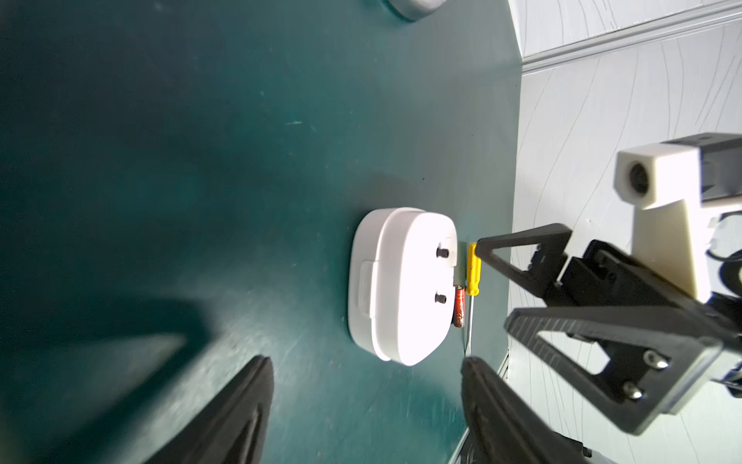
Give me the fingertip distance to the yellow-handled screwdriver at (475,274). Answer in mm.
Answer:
287 mm
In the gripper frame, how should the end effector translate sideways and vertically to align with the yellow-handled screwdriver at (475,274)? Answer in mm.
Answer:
right by 143 mm and down by 122 mm
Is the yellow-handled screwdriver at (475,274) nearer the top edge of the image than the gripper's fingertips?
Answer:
yes
